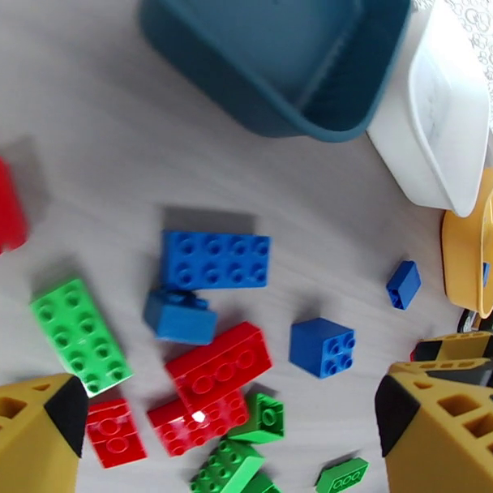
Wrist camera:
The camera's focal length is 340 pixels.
<question>How far into the scene is the long blue brick @ (216, 259), counting from the camera? Use a full sentence.</question>
<answer>The long blue brick @ (216, 259) has a depth from the camera of 7.6 inches.</answer>
